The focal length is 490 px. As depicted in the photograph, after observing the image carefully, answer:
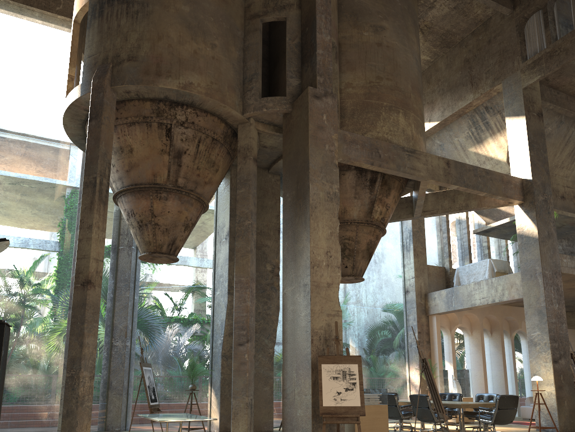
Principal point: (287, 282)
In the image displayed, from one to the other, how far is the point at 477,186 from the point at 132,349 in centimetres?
3187

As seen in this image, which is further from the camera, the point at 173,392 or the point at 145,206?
the point at 173,392

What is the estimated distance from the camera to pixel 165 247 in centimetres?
1004

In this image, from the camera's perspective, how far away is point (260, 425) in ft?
37.9

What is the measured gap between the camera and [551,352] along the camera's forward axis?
38.4 feet

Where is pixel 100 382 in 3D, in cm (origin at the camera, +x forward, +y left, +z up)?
(4031, 1530, -810)

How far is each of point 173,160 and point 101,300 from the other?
3472cm

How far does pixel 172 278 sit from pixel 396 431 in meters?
17.5

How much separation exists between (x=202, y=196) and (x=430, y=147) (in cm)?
991

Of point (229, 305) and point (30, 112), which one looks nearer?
point (229, 305)

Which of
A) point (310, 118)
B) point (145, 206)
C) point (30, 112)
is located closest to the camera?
point (310, 118)

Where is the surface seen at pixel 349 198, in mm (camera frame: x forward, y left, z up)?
(11626, -1462, 1976)

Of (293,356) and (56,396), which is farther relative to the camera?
(56,396)

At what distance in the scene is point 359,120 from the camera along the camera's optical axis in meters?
11.0

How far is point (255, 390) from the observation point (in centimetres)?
1166

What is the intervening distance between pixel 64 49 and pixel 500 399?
1061 inches

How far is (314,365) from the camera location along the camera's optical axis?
8.10 m

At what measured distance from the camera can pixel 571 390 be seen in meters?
11.8

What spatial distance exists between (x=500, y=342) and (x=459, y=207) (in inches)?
243

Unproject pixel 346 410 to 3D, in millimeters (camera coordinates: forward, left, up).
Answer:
(7494, -900, -1941)

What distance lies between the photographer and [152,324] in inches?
1663

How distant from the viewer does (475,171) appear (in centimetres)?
1208

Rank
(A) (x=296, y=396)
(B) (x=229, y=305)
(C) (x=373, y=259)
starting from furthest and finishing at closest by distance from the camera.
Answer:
(C) (x=373, y=259) > (B) (x=229, y=305) > (A) (x=296, y=396)
